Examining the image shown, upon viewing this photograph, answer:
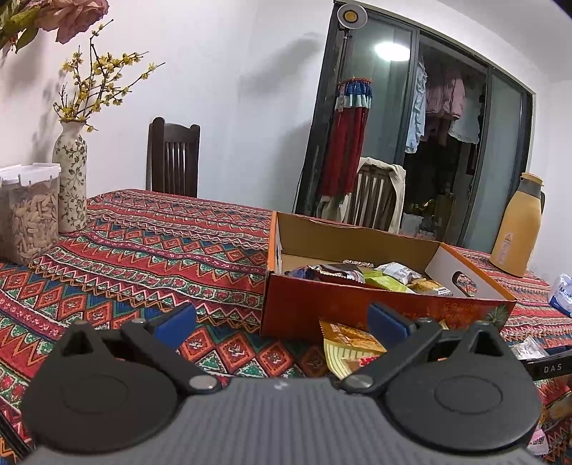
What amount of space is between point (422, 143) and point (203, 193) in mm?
3083

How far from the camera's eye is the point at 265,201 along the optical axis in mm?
2010

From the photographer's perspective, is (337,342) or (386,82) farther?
(386,82)

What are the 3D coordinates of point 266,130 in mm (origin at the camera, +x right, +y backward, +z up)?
(-120, -1844, 789)

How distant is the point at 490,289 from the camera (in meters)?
0.30

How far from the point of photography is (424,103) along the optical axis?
229.8 cm

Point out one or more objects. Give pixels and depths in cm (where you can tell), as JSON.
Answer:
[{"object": "open cardboard box", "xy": [345, 301], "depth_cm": 22.8}, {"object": "yellow flask", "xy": [516, 229]}, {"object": "patterned desk", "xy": [150, 250], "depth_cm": 36.9}]

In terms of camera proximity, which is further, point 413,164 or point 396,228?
point 413,164

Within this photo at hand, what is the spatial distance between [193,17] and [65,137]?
0.84 m

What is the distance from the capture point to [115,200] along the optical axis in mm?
587

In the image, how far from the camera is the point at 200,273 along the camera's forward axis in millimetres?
337

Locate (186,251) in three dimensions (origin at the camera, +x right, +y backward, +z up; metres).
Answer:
(-0.147, -0.391, -0.020)

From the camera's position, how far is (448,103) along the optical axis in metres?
2.25

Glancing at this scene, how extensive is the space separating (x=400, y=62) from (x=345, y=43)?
0.66 m

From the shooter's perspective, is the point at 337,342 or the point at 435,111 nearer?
the point at 337,342

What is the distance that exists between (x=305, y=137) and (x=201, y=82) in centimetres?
97.7

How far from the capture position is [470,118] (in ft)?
7.42

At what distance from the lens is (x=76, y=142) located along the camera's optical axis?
1.065ft
